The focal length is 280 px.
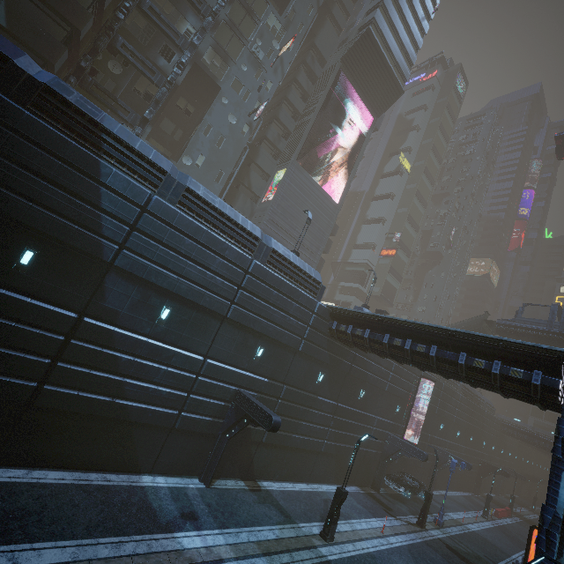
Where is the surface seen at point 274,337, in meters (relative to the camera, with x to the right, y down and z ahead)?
(-0.46, 3.41, 17.44)

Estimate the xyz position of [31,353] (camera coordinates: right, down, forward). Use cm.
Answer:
(-952, 273, 1070)

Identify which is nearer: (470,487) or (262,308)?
(262,308)

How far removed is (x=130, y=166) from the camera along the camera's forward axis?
12.4m

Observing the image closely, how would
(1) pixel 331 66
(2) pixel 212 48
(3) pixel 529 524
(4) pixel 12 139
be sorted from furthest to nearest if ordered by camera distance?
1. (3) pixel 529 524
2. (1) pixel 331 66
3. (2) pixel 212 48
4. (4) pixel 12 139

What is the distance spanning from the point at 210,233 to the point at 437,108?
7328cm

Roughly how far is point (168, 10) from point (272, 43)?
1085 centimetres

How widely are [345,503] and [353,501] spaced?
50.5 inches

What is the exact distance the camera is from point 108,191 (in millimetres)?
11672

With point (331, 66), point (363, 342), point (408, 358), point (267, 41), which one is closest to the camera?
point (408, 358)

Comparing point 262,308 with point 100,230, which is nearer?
point 100,230

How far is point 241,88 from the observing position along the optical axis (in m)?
28.6

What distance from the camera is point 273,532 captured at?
13398mm

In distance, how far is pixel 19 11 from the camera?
16.4m

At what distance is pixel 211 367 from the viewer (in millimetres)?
15000

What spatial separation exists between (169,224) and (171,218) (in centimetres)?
26

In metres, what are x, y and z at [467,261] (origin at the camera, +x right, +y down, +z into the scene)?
(46.33, -5.17, 70.44)

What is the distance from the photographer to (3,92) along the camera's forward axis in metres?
9.90

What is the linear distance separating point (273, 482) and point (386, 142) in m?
71.6

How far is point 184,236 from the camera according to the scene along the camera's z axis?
45.0 feet

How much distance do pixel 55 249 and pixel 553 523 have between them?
66.1ft

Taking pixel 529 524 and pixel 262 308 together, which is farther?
pixel 529 524

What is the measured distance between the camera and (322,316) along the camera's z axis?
1994 centimetres
